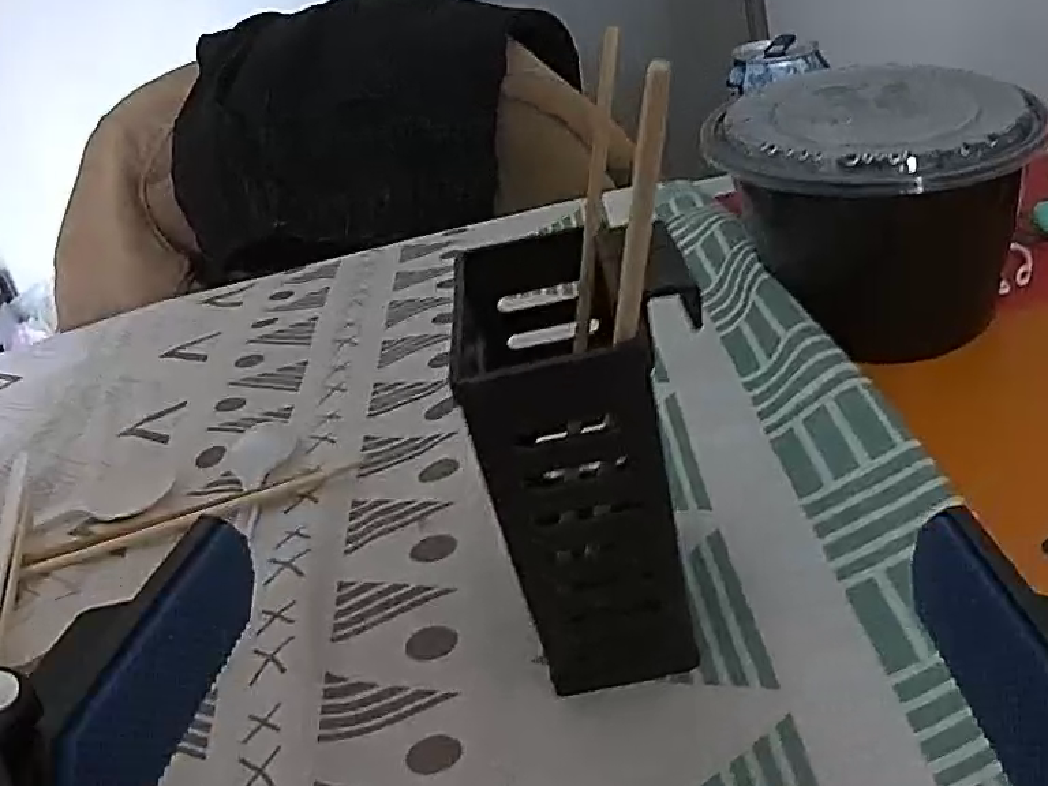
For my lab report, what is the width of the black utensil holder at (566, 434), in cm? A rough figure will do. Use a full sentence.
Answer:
The estimated width of the black utensil holder at (566, 434) is 4 cm.
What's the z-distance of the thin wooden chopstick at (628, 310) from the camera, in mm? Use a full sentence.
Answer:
The thin wooden chopstick at (628, 310) lies at roughly 185 mm from the camera.
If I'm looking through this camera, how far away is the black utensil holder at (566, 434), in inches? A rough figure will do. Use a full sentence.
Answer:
In this image, the depth of the black utensil holder at (566, 434) is roughly 8 in.
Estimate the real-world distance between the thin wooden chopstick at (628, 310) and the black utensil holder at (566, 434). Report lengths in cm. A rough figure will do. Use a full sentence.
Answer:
Going straight from the thin wooden chopstick at (628, 310) to the black utensil holder at (566, 434) covers 3 cm.
